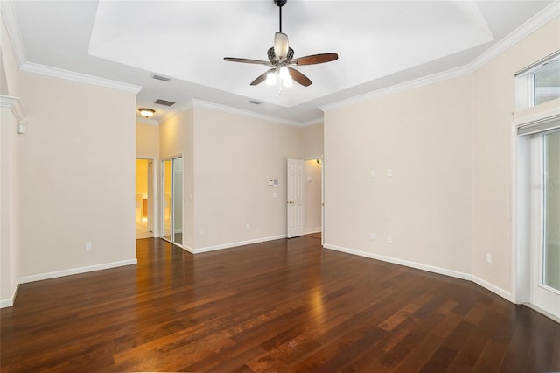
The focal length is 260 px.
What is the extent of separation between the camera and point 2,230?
295cm

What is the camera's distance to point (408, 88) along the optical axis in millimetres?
4492

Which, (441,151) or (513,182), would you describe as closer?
(513,182)

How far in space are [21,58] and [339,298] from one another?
523 cm

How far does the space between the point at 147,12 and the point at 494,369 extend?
199 inches

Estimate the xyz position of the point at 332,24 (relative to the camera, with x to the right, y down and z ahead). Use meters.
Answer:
(0.73, -2.27, 3.66)

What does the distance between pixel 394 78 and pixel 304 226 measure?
4.33 metres

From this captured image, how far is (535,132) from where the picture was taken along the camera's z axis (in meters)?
2.93

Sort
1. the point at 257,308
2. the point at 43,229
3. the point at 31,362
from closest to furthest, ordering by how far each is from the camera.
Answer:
the point at 31,362, the point at 257,308, the point at 43,229

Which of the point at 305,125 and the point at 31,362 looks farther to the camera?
the point at 305,125

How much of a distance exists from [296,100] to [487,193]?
149 inches

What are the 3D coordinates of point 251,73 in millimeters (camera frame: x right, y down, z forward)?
(-529, -2106, 4867)

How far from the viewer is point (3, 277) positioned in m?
2.95

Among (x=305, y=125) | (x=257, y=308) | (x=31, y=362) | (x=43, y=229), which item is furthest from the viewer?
(x=305, y=125)

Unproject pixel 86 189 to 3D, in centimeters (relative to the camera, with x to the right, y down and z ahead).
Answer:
(-315, 5, 425)

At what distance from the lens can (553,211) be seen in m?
2.90

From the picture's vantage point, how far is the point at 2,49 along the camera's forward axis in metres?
2.66

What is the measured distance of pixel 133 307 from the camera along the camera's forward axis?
301 centimetres

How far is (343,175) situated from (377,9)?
2.97 metres

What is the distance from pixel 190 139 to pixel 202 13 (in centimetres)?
261

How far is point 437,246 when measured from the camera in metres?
4.15

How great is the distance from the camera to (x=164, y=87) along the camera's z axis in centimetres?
476

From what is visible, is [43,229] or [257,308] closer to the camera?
[257,308]
